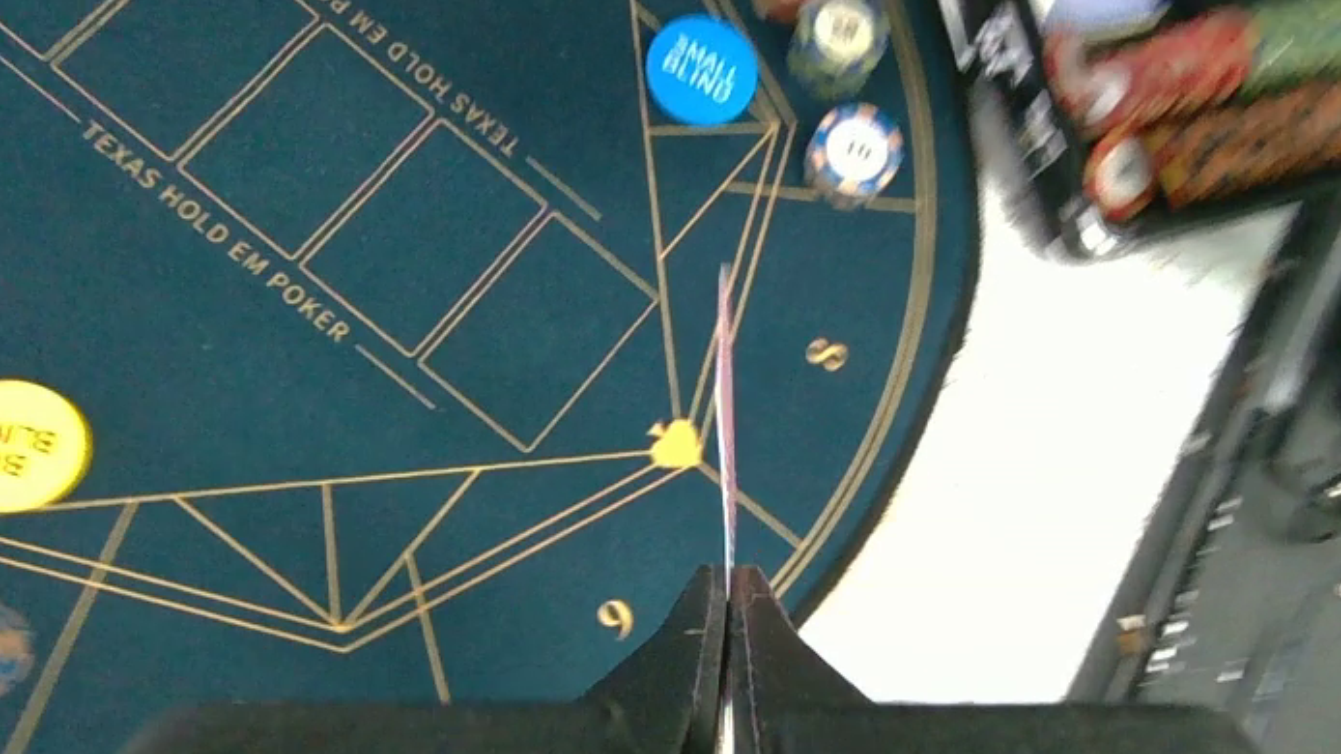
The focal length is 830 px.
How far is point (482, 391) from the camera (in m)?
0.352
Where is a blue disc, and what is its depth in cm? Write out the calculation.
Pixel: (702, 68)
Edge pixels: (646, 69), (758, 69)
Size in the image = 758 - 646 = 112 px
Physical size ~ 5.1 cm
Distance from the camera = focal length * physical size / size in the image = 830 * 5.1 / 112 = 37.8 cm
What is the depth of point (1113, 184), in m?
0.385
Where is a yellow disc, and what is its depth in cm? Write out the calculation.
Pixel: (8, 445)
Edge pixels: (10, 379), (10, 513)
Size in the image = 513 - 379 = 134 px
Physical size ~ 5.2 cm
Distance from the camera = focal length * physical size / size in the image = 830 * 5.2 / 134 = 32.2 cm
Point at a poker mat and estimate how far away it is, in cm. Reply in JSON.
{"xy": [213, 229], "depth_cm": 34.0}
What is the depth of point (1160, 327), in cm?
41.0
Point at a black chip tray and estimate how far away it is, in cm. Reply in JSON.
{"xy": [1237, 113], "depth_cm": 38.6}
